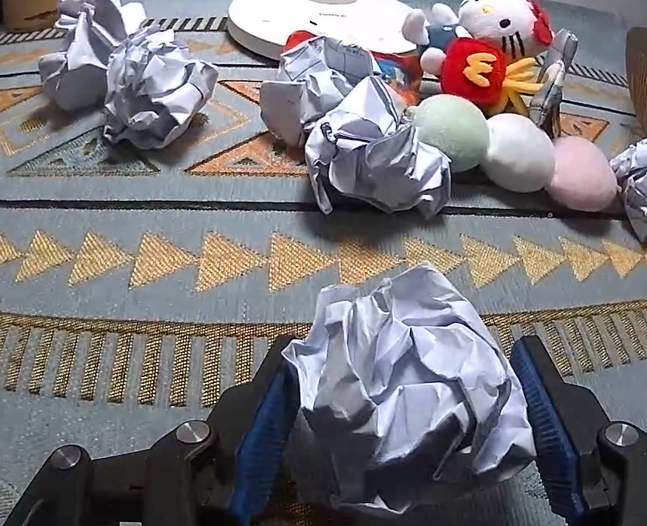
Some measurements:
distance camera to point (323, 258) (mm): 178
measured depth of point (427, 61) (mm): 226
sensor-to-point (236, 202) distance (mm): 193
depth at point (516, 252) (mm): 190
distant one of point (223, 187), point (53, 30): point (53, 30)
distance camera to point (254, 406) (mm): 92
